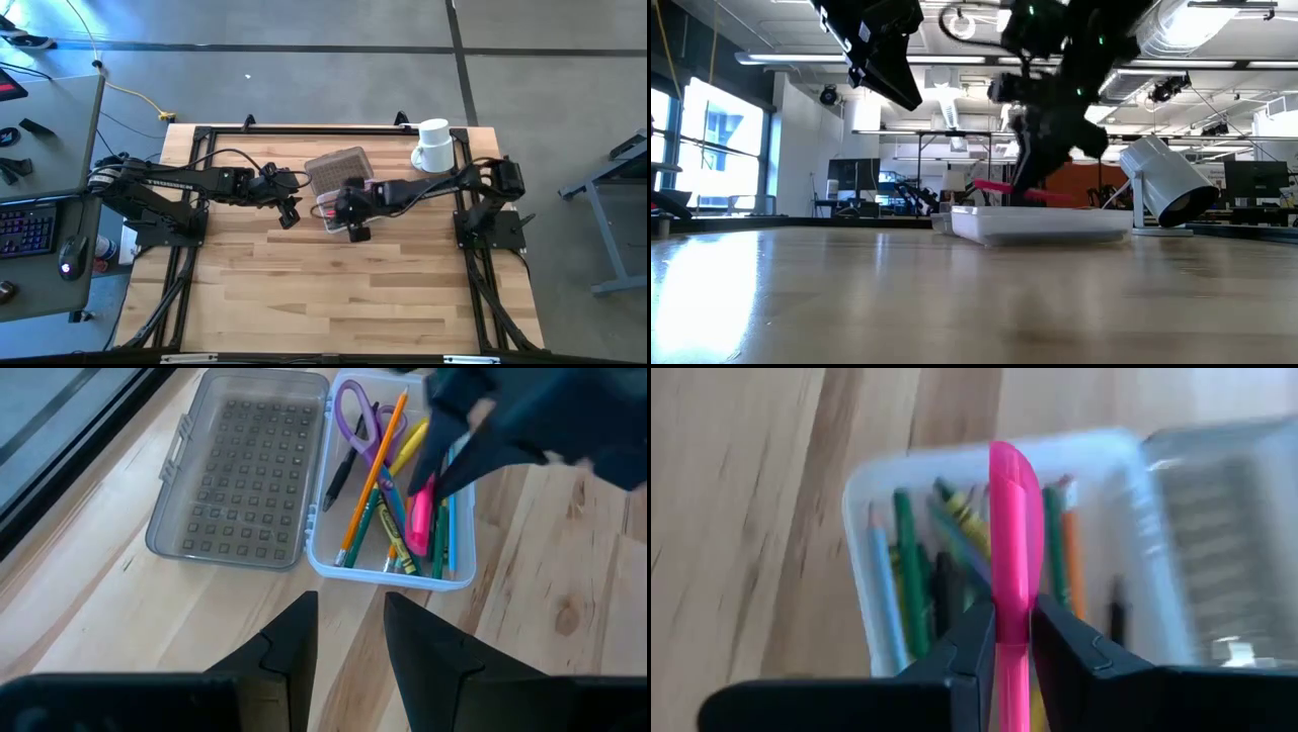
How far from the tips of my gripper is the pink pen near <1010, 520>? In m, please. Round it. 0.03 m
